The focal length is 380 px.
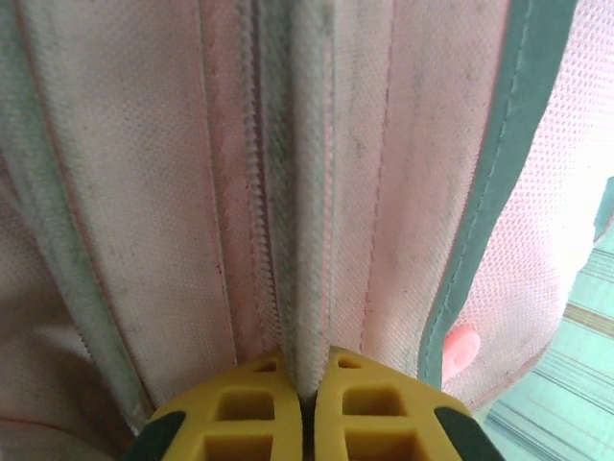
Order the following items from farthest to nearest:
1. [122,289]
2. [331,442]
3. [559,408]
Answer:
[559,408] > [122,289] > [331,442]

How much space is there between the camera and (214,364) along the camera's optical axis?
3.63 inches

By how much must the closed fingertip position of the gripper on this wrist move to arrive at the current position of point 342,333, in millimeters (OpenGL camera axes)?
(9, 8, 2)

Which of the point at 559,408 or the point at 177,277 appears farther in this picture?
the point at 559,408

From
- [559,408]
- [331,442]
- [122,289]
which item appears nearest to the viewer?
[331,442]

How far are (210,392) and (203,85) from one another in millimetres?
56

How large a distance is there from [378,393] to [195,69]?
6.8 centimetres

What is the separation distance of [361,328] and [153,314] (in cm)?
5.0

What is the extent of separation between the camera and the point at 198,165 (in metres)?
0.071

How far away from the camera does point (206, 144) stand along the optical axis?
0.069 meters

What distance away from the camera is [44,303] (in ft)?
0.258

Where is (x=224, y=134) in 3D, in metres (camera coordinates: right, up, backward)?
(-0.014, 0.017, -0.067)

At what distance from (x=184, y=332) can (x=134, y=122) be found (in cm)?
4.8

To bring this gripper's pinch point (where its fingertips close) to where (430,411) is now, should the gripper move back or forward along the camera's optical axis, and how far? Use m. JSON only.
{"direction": "back", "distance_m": 0.031}

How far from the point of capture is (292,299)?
2.75 inches

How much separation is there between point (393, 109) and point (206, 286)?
0.054 meters

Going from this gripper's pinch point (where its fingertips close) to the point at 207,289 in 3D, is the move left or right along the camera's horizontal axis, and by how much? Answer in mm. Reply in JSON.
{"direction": "left", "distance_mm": 22}

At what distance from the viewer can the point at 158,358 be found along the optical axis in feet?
0.285

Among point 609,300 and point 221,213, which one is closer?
point 221,213

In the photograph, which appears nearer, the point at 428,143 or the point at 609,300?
the point at 428,143

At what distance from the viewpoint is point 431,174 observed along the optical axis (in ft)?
0.280

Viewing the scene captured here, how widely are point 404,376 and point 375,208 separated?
35 millimetres

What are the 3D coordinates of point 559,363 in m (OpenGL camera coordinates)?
(0.425, -0.224, -0.613)

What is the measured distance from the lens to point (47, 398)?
0.283 feet

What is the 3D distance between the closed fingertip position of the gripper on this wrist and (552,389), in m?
0.692

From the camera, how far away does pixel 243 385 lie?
7.3 centimetres

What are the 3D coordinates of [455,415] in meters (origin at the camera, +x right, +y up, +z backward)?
(0.025, -0.031, -0.061)
